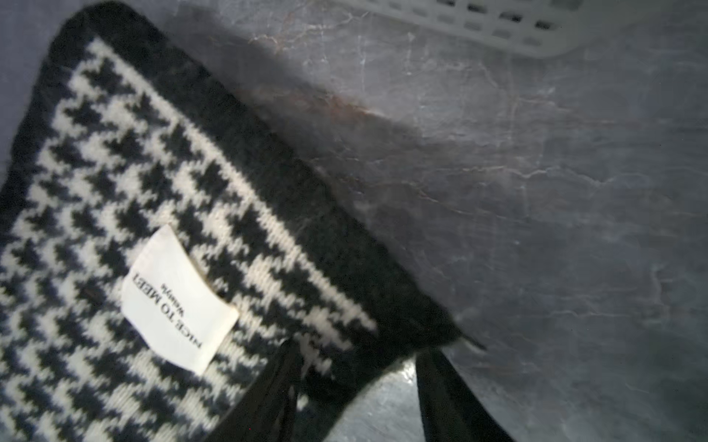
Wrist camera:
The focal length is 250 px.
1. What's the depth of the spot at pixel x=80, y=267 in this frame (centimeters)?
Around 11.3 cm
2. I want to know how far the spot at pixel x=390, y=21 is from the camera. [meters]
Around 0.118 m
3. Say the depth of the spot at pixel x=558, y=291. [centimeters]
Around 10.4 cm
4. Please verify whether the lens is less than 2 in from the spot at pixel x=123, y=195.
No
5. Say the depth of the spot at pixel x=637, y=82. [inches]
Around 3.8 in
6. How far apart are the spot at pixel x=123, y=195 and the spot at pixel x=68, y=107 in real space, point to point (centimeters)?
Around 4.3 cm
